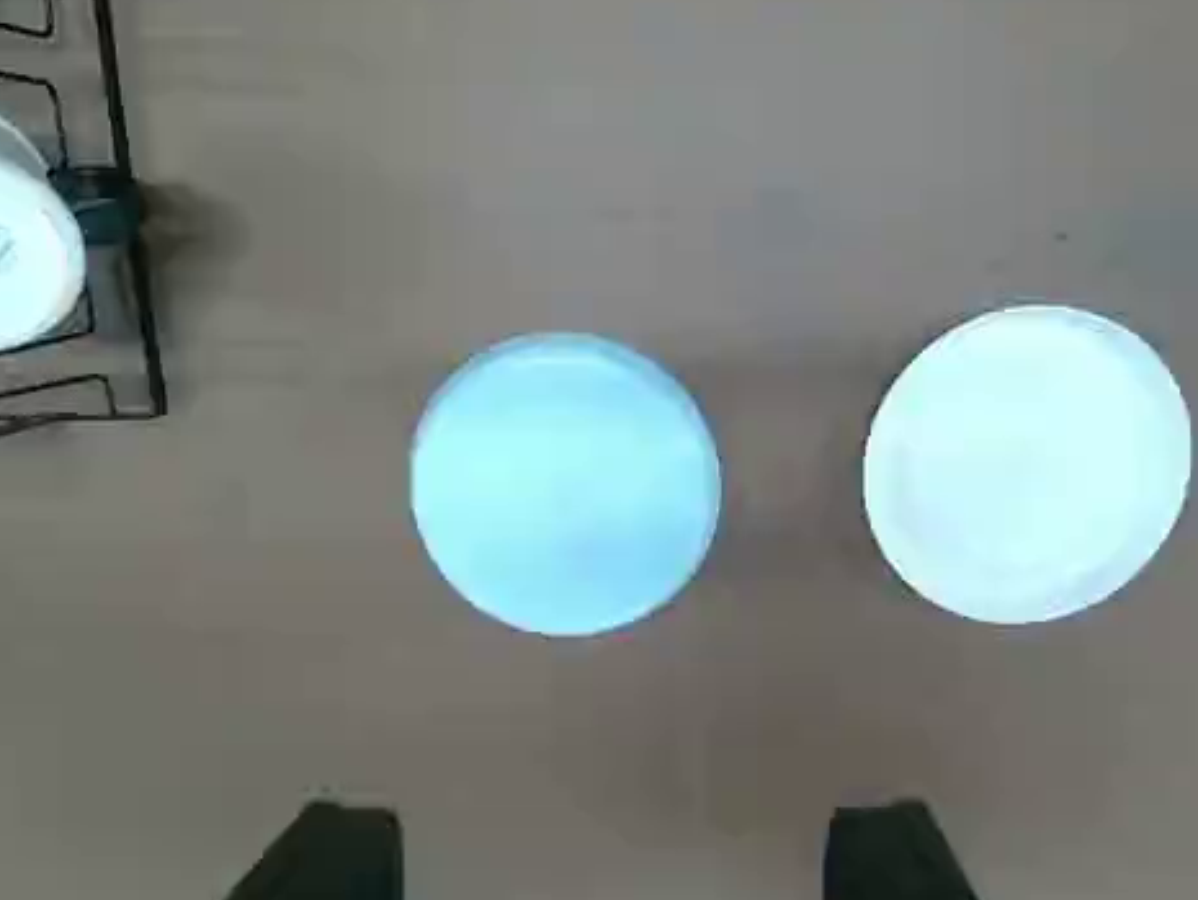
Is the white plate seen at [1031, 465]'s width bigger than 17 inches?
No.
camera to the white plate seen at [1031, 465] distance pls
57.6 centimeters.
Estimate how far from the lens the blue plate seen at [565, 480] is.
55.8 centimeters.
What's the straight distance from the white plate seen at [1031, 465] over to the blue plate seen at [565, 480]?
26.8 centimeters.
